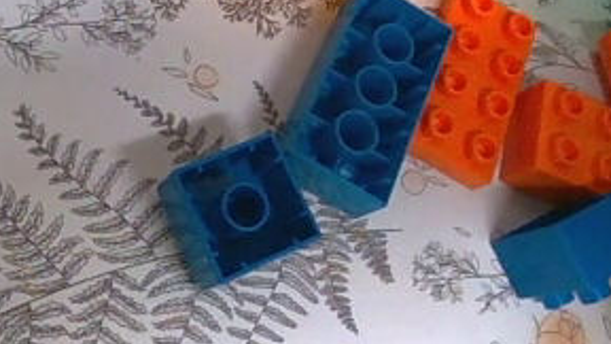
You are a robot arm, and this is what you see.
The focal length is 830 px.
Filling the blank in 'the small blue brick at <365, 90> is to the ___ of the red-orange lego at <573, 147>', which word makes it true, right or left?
Left

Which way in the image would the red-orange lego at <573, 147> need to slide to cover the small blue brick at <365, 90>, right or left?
Left

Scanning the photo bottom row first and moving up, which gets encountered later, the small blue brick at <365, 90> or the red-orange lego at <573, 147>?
The small blue brick

